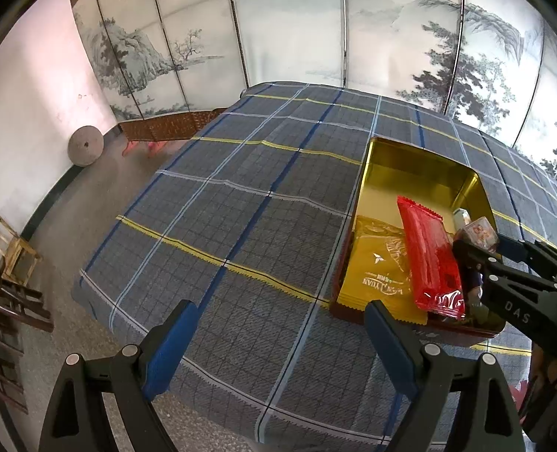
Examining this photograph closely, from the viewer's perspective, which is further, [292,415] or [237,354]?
[237,354]

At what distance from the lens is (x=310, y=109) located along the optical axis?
0.452 m

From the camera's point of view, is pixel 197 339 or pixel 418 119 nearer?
pixel 197 339

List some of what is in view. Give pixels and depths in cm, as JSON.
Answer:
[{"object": "worktop", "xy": [245, 210], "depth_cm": 28.2}]

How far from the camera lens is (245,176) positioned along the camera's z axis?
323 millimetres

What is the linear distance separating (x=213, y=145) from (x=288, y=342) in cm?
34.9

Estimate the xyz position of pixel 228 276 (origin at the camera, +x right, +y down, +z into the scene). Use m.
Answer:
(-0.051, 0.051, 0.227)

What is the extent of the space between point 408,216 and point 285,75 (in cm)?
108.5

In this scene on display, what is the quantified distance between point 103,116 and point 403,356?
10.388 feet

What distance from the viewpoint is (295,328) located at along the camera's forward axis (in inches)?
7.41

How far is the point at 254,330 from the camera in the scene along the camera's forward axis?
18.8cm

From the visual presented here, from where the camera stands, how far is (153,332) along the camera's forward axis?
0.241ft

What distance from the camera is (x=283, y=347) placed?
177 mm

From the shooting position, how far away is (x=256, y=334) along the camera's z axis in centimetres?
18.6

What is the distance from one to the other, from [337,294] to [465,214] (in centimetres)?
18.3

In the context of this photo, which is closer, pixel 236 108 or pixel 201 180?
pixel 201 180

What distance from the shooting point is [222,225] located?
10.67 inches

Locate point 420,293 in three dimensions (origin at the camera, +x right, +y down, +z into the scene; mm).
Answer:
(95, 44, 127)
